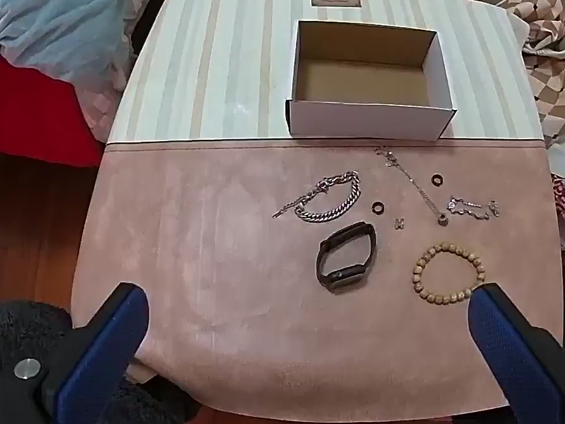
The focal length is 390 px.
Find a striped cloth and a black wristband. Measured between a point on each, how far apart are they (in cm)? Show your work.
Striped cloth: at (213, 72), depth ≈ 49.4 cm
Black wristband: at (347, 275), depth ≈ 37.9 cm
Difference in the image plane ≈ 28.6 cm
Depth difference = 49.4 - 37.9 = 11.5 cm
Distance = √(difference in the image plane² + depth difference²) = √(28.6² + 11.5²) = 30.8 cm
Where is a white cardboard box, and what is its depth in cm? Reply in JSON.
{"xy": [365, 80], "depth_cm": 48.9}
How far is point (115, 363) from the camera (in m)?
0.09
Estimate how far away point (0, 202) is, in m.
0.87
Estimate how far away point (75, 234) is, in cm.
84.6
